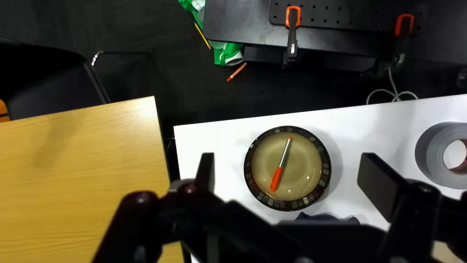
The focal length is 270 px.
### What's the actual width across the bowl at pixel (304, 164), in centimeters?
~19.9 cm

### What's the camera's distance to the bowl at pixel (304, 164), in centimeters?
~66.0 cm

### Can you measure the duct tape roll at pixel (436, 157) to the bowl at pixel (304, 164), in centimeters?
~27.7 cm

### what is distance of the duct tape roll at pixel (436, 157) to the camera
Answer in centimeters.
~58.2 cm

